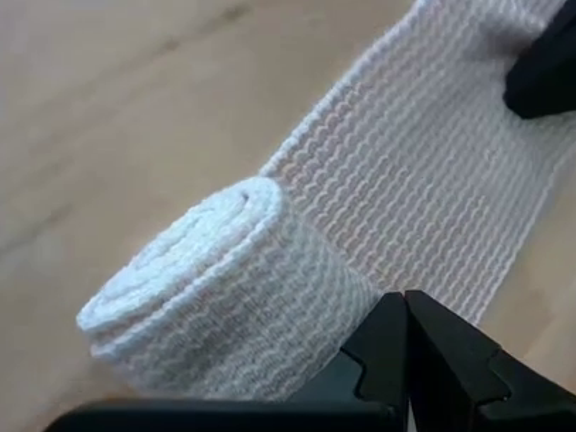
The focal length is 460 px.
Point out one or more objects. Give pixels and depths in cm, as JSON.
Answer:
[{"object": "small roll", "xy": [224, 310], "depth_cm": 8.9}]

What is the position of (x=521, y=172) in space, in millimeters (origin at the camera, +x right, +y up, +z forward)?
(61, 12, 113)

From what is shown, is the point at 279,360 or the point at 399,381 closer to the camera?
the point at 399,381

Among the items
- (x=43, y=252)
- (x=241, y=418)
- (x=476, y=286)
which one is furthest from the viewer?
(x=476, y=286)

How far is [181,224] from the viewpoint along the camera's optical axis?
0.09m

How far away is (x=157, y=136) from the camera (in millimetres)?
92

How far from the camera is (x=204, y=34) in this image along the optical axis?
94 mm

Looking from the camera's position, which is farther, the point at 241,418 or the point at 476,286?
the point at 476,286

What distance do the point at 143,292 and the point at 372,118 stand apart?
59 millimetres

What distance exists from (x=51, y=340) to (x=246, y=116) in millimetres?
55

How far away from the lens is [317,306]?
96 mm

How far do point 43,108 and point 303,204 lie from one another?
50mm

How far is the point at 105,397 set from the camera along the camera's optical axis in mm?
91

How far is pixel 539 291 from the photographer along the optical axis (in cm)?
11.5

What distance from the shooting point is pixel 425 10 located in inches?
4.15

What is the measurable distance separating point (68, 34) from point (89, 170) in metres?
0.02

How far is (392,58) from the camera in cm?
10.4

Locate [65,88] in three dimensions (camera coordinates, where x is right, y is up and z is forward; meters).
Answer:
(-0.039, 0.022, 0.088)
